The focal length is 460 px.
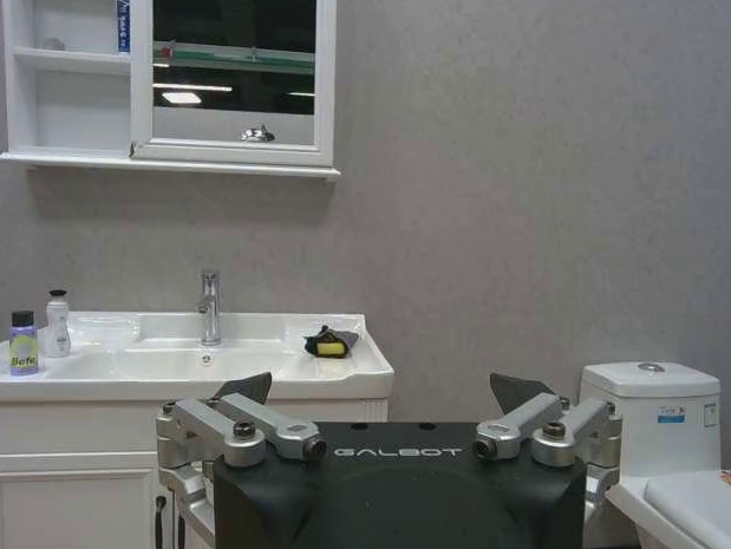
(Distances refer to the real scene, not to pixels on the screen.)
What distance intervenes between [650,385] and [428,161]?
33.06 inches

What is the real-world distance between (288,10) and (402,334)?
0.887 m

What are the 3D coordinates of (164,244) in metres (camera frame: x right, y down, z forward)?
(-0.525, -0.077, 1.189)

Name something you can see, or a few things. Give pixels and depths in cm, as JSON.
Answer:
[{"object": "black cap", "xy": [23, 319], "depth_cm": 84.1}]

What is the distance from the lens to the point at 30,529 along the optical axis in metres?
0.765

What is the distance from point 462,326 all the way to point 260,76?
33.60 inches

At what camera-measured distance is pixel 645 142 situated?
4.382 ft

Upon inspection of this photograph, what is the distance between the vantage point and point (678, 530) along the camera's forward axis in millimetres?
1013

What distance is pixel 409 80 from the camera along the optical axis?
124.0 cm

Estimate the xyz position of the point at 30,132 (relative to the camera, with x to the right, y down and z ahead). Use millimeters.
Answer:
(-808, -342, 1084)

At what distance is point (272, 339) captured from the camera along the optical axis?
121.1 centimetres

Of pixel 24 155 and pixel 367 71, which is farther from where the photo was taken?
pixel 367 71

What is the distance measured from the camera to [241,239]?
3.989 feet

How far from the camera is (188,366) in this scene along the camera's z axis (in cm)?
109.6

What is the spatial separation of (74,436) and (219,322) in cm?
44.2

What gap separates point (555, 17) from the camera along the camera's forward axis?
4.165ft

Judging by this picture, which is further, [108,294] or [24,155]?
[108,294]

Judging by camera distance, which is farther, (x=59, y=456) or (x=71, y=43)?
(x=71, y=43)
